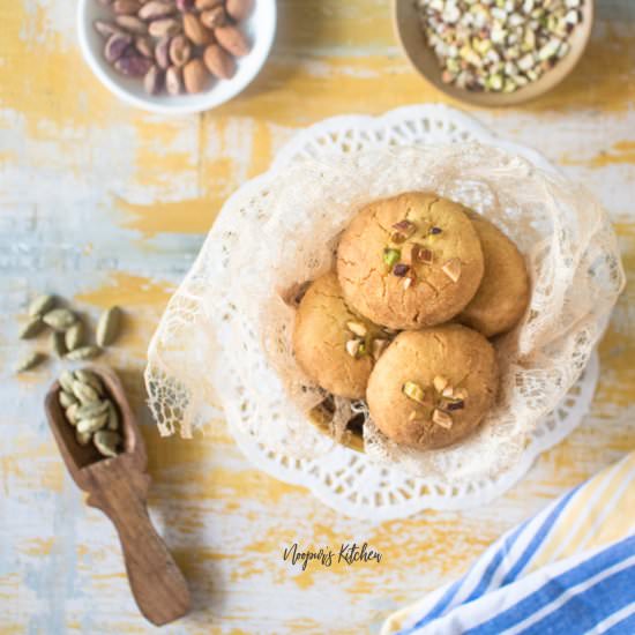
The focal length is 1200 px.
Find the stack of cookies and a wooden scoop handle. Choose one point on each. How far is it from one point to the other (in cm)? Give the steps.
Stack of cookies: pixel (413, 316), depth ~ 41.0 cm
Wooden scoop handle: pixel (142, 547), depth ~ 49.3 cm
Offset in the image plane ~ 14.1 cm
Depth offset = 49.3 - 41.0 = 8.3 cm
Distance = sqrt(offset in the image plane**2 + depth offset**2) = sqrt(14.1**2 + 8.3**2) = 16.4 cm
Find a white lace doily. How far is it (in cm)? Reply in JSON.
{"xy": [343, 462], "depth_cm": 49.0}
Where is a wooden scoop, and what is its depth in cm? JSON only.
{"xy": [124, 505], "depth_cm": 49.0}
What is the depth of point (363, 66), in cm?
50.1
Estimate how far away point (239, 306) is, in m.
0.443
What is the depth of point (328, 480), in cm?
49.2
